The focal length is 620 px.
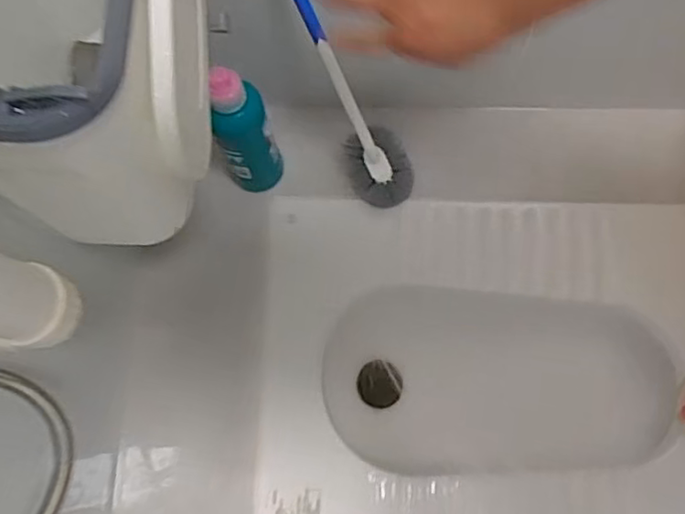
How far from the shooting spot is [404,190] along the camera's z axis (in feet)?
2.55

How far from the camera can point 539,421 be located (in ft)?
2.38

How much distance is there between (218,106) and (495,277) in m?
0.38

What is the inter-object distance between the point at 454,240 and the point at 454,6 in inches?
15.56

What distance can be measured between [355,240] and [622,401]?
36.7 centimetres

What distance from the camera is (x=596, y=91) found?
820mm

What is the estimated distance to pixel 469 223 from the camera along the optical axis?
30.72 inches

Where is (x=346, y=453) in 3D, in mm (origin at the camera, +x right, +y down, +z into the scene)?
(4, 225, 713)

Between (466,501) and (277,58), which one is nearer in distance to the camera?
(466,501)

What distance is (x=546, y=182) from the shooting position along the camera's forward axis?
0.78 metres

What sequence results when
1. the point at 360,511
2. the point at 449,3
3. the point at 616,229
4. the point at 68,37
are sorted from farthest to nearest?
the point at 616,229 > the point at 360,511 > the point at 68,37 > the point at 449,3

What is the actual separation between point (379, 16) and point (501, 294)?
0.40m

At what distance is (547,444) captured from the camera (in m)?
0.72

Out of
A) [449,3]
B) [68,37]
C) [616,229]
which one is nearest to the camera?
[449,3]

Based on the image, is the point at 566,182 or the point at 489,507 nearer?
the point at 489,507

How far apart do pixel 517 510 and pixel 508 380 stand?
0.15 meters

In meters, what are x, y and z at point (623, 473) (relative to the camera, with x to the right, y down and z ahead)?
(0.315, 0.243, 0.692)

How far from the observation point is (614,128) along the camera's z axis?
0.81m

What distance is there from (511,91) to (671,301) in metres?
0.33

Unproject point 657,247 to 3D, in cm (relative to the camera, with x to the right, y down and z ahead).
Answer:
(38.7, -1.2, 75.6)

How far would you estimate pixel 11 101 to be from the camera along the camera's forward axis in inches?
12.71

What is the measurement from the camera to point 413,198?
0.78 m

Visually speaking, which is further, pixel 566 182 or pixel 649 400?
pixel 566 182
